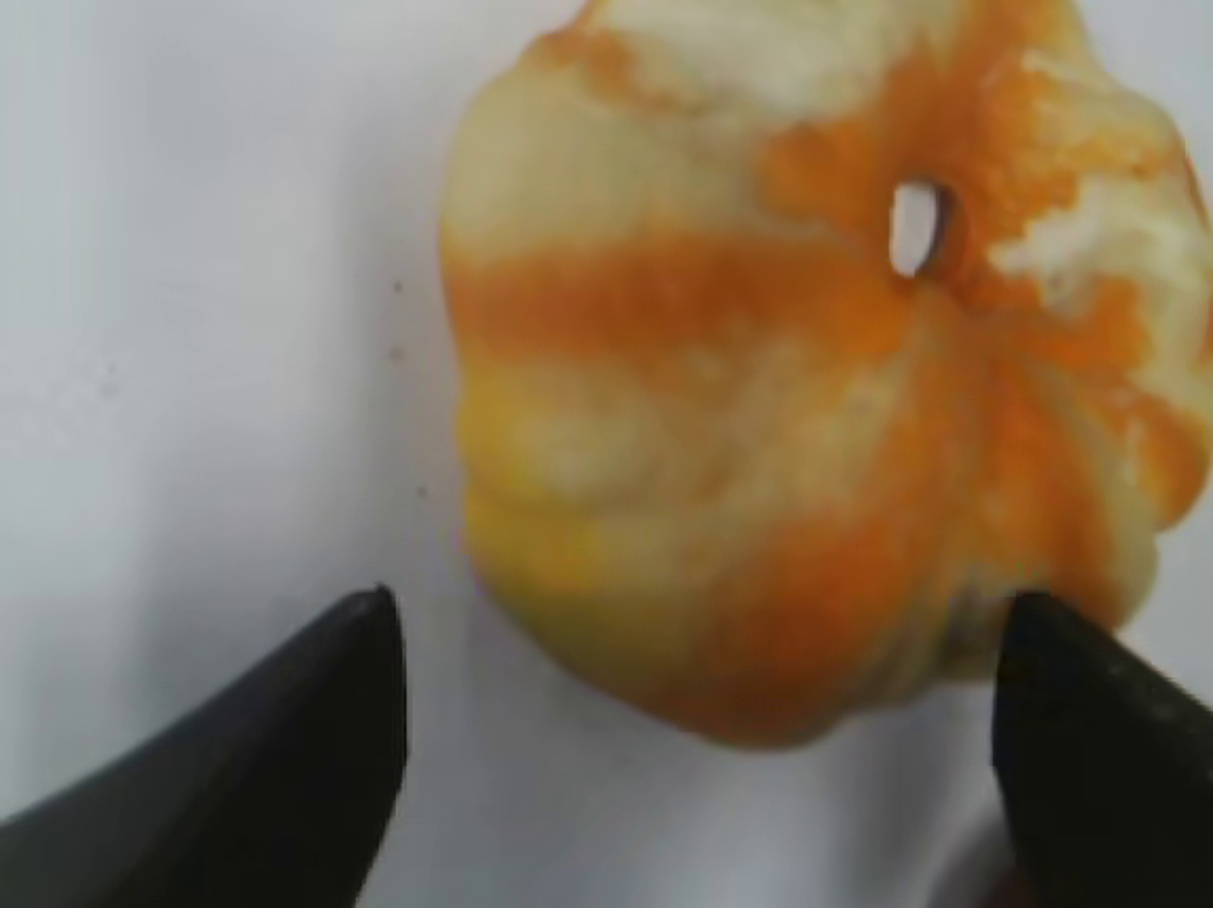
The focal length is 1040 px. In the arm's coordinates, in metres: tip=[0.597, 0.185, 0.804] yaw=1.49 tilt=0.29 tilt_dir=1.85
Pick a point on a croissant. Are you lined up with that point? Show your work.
Croissant: pixel (826, 343)
Spot straight below the gripper: (670, 623)
Error right in the image ≈ 0.009 m
Error up in the image ≈ 0.041 m
Image right, in the arm's axes = (cos(yaw), sin(yaw)) = (cos(1.49), sin(1.49)) = (0.081, 0.997)
Image up, in the arm's axes = (-sin(yaw), cos(yaw)) = (-0.997, 0.081)
Move = error right × image right + error up × image up = 0.009 × (0.081, 0.997) + 0.041 × (-0.997, 0.081) = (-0.040, 0.012) m
Target = tip + move = (0.597, 0.185) + (-0.040, 0.012) = (0.557, 0.197) m
Distance to move = √((-0.040)² + 0.012²) = 0.042 m
Lined up (within 0.02 m)? 0.042 ≥ 0.02, so no
